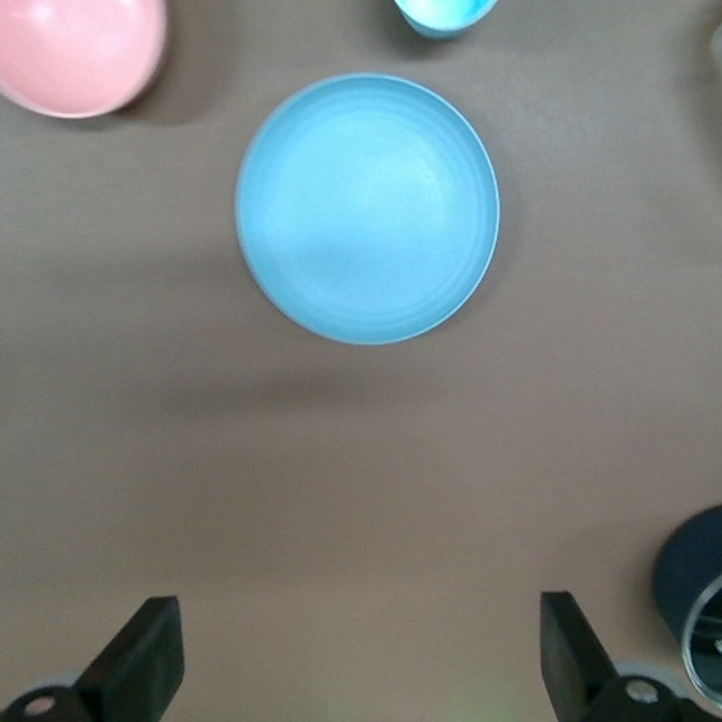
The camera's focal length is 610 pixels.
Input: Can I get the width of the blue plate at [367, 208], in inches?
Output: Just about 8.2 in.
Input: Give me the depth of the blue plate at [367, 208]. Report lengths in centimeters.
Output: Close to 48.3 cm.
